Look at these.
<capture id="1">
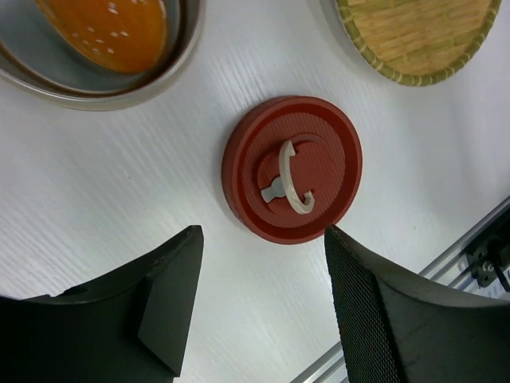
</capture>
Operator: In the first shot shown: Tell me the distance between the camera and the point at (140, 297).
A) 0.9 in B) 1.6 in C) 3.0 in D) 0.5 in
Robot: C
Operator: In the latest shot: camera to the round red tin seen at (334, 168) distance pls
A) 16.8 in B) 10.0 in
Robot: B
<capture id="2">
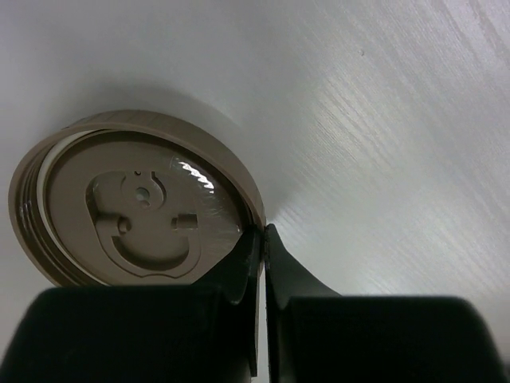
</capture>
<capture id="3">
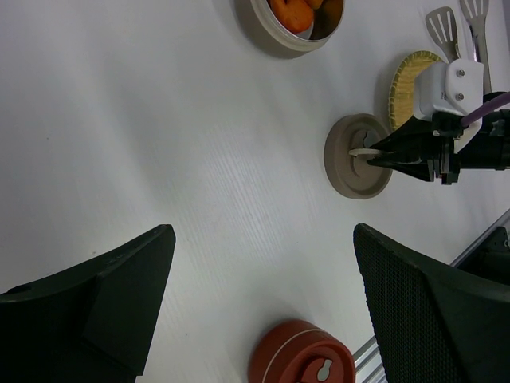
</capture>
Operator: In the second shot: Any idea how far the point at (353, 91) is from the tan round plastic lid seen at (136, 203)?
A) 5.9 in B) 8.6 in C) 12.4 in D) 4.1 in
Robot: D
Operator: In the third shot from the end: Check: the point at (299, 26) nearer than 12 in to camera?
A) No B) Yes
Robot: B
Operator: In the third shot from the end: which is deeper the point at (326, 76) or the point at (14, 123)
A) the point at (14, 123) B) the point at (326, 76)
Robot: B
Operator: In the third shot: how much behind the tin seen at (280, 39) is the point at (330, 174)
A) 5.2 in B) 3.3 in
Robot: B
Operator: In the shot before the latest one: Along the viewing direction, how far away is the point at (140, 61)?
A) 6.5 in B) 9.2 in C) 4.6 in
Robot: C
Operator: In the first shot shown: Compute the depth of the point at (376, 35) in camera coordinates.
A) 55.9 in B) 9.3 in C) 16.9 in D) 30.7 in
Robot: B
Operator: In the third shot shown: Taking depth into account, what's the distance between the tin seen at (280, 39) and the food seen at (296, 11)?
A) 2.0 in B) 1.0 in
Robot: A
